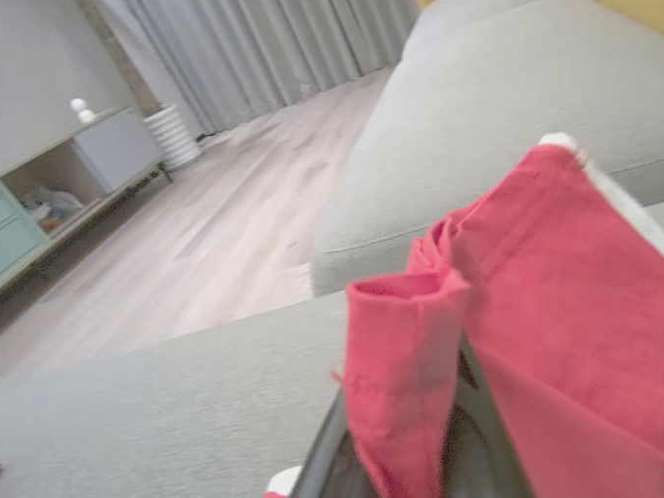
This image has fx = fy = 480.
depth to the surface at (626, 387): 5.0 in
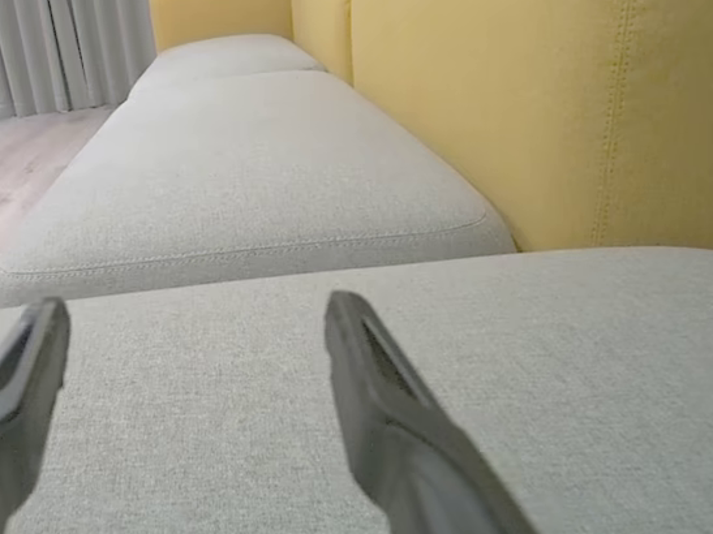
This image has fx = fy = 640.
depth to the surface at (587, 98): 24.2 in
